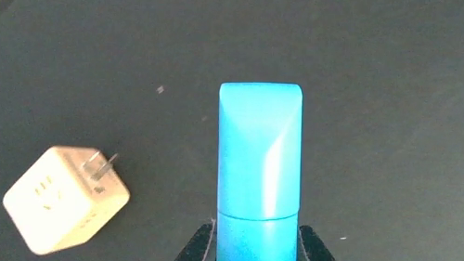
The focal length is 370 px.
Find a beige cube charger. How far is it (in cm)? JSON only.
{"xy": [66, 200], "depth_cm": 25.2}
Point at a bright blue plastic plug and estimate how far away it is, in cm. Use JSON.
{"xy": [260, 153], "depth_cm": 8.0}
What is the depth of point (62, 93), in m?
0.33
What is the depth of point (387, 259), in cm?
24.9
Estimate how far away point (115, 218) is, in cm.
30.4
